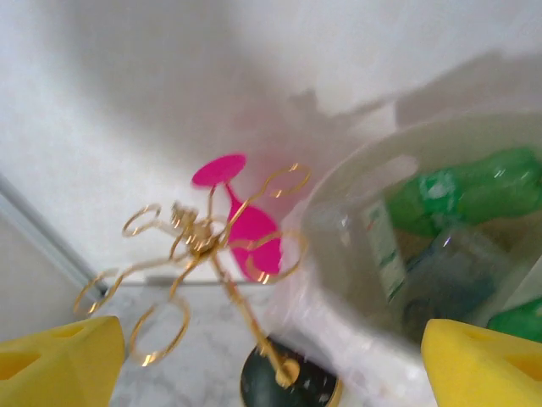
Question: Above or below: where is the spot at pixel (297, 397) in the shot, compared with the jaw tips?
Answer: below

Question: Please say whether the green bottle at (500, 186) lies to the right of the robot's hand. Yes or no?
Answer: yes

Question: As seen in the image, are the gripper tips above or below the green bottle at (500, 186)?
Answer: below

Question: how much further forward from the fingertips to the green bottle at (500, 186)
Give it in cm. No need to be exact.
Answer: 20 cm

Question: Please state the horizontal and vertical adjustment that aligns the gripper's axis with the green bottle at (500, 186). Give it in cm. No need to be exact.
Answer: right 20 cm and down 3 cm

